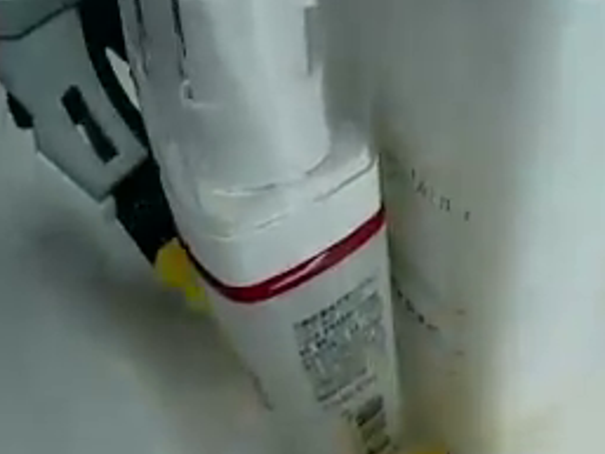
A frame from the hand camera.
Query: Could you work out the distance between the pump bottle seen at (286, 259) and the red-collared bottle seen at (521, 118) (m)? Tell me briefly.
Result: approx 0.033 m
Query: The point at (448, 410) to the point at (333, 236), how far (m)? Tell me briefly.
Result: I get 0.056 m.
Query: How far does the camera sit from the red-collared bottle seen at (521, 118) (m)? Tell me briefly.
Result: Depth: 0.050 m.
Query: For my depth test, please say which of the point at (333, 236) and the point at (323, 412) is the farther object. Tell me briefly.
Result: The point at (323, 412) is the more distant one.
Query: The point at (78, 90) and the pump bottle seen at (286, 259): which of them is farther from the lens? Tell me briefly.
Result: My answer is the point at (78, 90).
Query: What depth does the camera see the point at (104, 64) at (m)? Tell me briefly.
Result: It's roughly 0.144 m from the lens.
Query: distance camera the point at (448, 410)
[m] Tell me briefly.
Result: Estimated at 0.097 m.
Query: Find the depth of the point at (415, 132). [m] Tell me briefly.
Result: Somewhere near 0.062 m.
